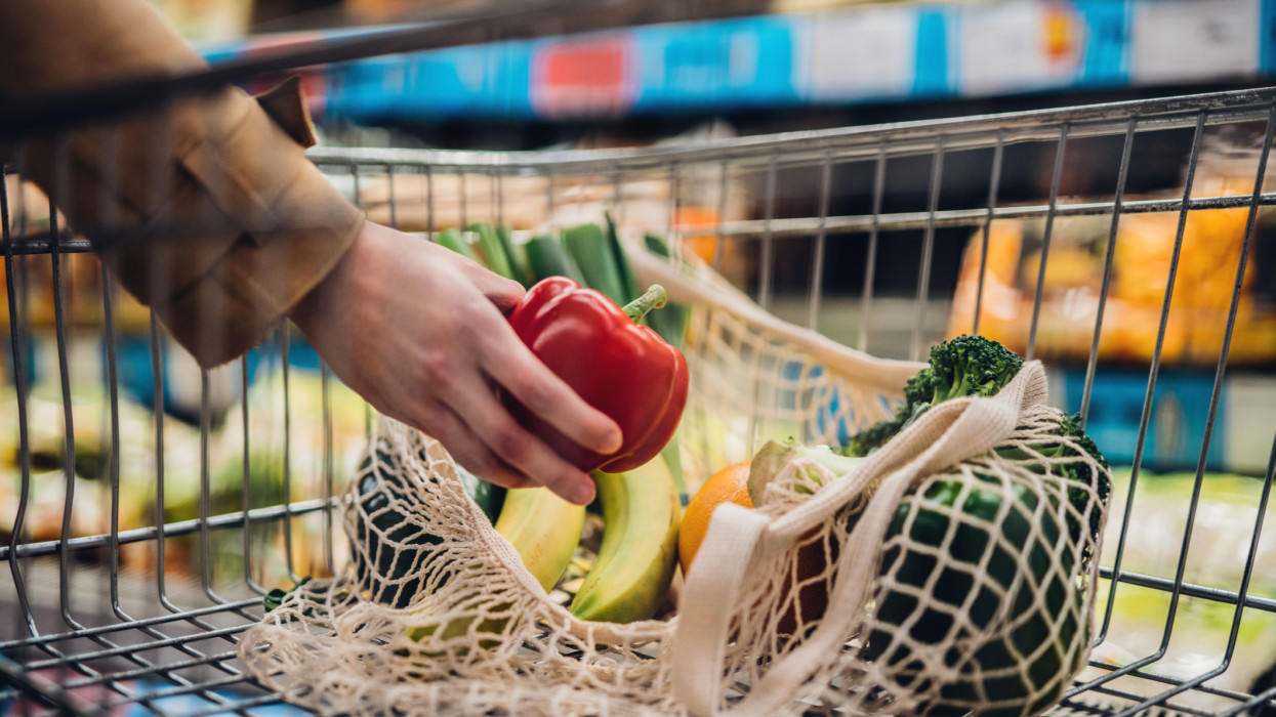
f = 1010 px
Can you tell me which is farther away, the jacket cuff or the banana bunch? Answer in a sentence. -> Of the jacket cuff and the banana bunch, the camera is farther from the banana bunch.
how wide the red bell pepper is? Tell me briefly. -> Edge to edge, the red bell pepper spans 3.3 inches.
Before I do anything, I need to know how wide the banana bunch is. Answer in a sentence. -> A grasp on the banana bunch requires a jaw opening of about 3.9 inches.
Quick one: depth of the broccoli floret at pixel (943, 385)? Answer in a sentence. -> Judging by eye, the broccoli floret at pixel (943, 385) is 20.0 inches from the camera.
How far does the broccoli floret at pixel (943, 385) sit from the red bell pepper at pixel (604, 369)? Answer in a sentence. -> A string stretched from the red bell pepper at pixel (604, 369) to the broccoli floret at pixel (943, 385) would measure 7.0 inches.
